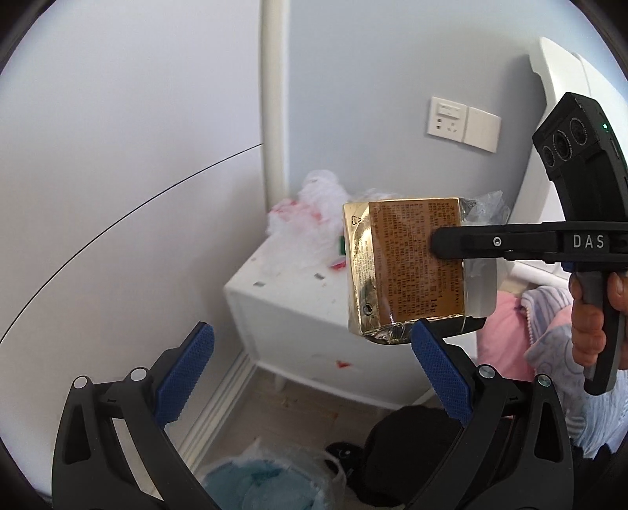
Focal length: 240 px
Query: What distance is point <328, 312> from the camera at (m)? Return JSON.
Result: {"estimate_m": 0.318}
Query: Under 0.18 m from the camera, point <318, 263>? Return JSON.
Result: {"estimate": false}
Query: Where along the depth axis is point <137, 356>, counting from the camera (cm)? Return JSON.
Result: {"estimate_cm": 32.0}
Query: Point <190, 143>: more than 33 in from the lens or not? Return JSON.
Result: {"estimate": false}
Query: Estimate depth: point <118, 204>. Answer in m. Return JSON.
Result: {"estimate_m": 0.249}
